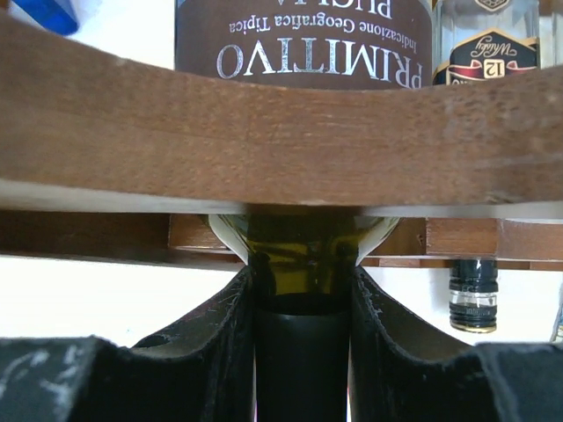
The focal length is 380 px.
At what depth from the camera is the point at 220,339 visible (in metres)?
0.074

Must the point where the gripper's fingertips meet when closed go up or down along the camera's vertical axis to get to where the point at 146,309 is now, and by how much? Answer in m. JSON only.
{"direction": "down", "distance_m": 0.051}

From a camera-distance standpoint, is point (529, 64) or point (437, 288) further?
point (437, 288)

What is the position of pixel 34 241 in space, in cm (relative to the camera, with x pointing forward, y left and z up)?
(8.2, 5.0, -0.6)

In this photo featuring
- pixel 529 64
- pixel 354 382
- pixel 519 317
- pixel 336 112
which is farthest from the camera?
pixel 519 317

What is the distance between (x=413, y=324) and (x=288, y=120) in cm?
5.6

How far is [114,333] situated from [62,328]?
40mm

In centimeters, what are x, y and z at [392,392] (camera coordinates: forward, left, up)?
(5.3, -1.6, -2.6)

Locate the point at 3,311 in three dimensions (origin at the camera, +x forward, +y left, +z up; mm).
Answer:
(301, 207, -75)

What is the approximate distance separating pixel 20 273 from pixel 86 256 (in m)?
0.258

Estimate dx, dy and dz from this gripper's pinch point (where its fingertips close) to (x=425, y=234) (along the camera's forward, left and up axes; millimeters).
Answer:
(-23, -39, 14)

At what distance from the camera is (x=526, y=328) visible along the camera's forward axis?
0.257m

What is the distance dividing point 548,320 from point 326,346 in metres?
0.240

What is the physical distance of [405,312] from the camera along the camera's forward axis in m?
0.090

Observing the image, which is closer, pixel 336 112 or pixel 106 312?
pixel 336 112

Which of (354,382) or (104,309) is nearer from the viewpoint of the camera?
(354,382)

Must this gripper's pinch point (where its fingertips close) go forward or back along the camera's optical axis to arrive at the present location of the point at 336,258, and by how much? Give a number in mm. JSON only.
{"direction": "back", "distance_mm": 46}

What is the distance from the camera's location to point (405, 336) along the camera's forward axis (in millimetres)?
73

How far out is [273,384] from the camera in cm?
10.5

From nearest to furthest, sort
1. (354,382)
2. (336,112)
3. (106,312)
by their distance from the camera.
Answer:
(336,112) → (354,382) → (106,312)

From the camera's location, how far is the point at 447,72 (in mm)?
220

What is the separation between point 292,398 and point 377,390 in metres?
0.046

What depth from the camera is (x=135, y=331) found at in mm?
288

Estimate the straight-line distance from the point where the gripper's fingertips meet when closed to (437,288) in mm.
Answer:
163

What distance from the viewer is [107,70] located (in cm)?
4.3

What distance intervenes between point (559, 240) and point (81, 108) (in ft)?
0.540

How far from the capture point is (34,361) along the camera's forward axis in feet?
0.113
